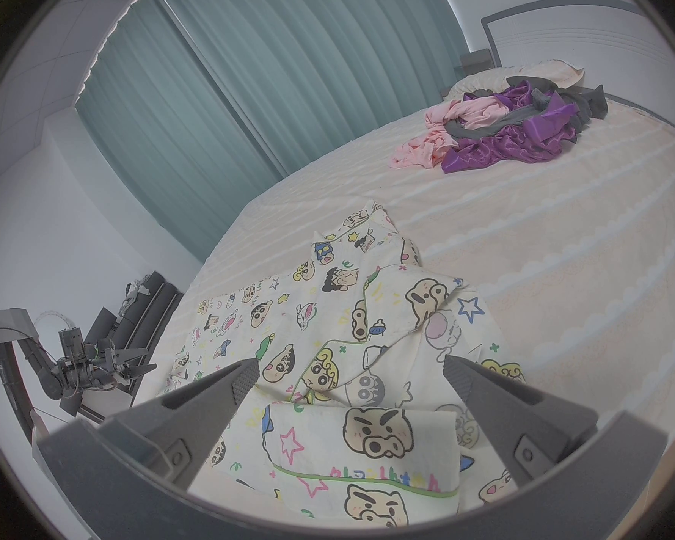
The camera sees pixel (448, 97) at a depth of eighty-four centimetres.
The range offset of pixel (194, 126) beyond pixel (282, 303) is eighty-six centimetres.
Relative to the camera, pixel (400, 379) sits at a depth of fifteen centimetres.
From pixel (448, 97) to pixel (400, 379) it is one hundred forty-eight centimetres.
